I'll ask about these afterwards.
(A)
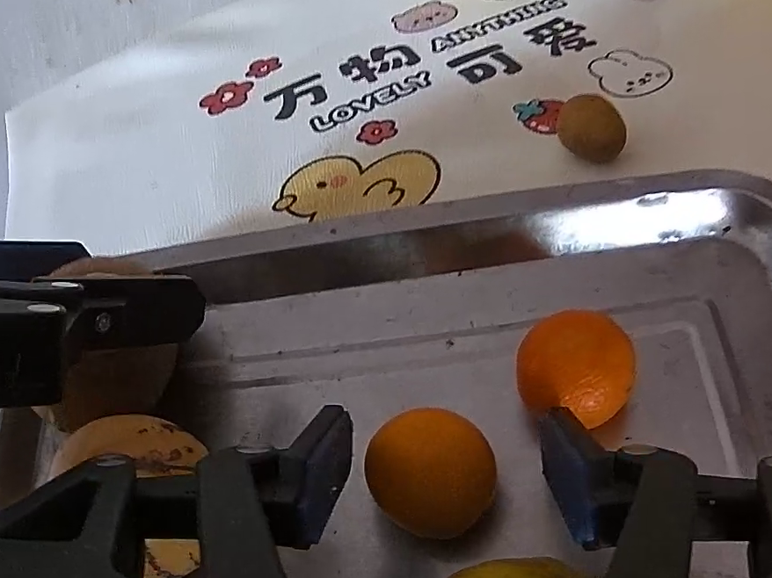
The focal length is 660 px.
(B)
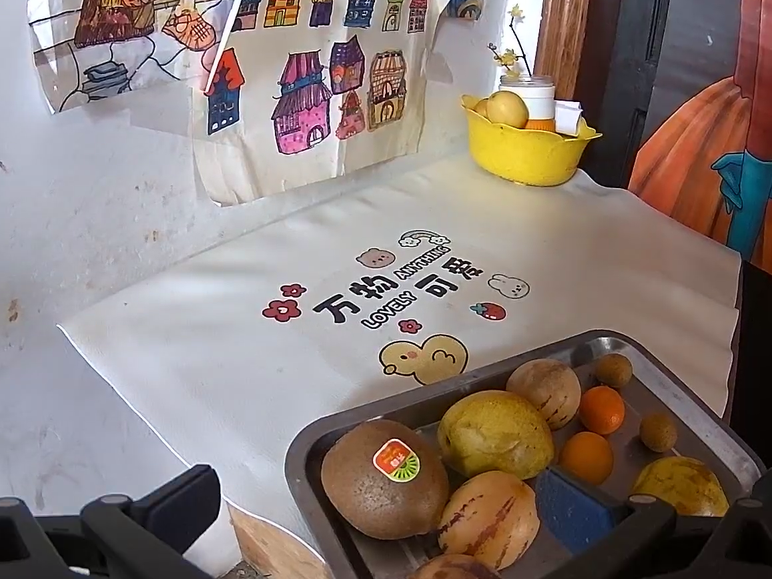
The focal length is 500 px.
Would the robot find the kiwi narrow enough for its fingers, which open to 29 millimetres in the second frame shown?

no

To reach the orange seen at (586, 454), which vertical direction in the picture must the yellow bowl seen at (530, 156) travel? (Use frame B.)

down

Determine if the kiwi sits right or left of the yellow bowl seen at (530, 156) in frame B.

left

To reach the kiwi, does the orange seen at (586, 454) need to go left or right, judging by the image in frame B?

left

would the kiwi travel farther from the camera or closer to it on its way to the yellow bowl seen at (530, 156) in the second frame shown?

farther

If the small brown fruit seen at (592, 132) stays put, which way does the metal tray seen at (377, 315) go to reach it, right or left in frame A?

right

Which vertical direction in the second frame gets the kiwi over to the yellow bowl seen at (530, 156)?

up

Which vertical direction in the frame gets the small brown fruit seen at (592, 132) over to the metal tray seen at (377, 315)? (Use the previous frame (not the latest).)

down

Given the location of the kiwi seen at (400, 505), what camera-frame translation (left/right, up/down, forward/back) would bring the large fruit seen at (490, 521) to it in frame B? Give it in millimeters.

left by 42 millimetres, up by 8 millimetres and forward by 4 millimetres

